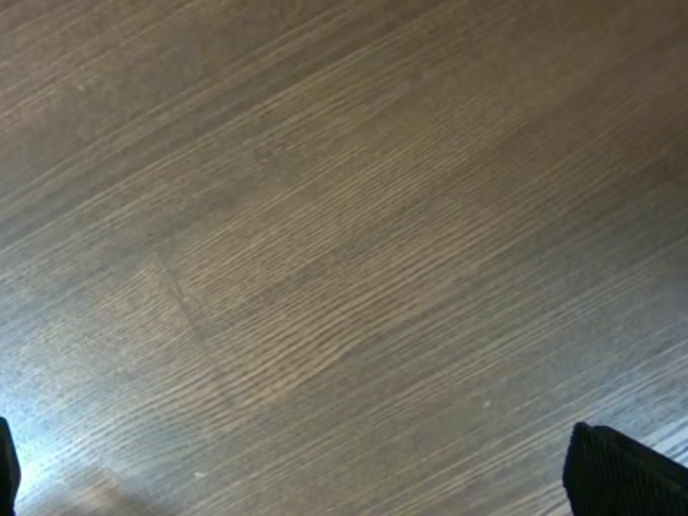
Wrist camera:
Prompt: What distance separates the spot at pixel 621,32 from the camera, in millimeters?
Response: roughly 318 millimeters

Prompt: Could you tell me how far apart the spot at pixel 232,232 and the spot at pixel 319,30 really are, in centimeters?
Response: roughly 12 centimeters

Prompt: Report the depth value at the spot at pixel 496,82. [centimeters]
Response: roughly 31 centimeters

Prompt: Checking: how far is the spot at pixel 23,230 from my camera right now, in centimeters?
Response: roughly 31 centimeters

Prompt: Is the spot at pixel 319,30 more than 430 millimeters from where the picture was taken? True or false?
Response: false

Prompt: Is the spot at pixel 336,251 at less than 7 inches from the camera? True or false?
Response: false

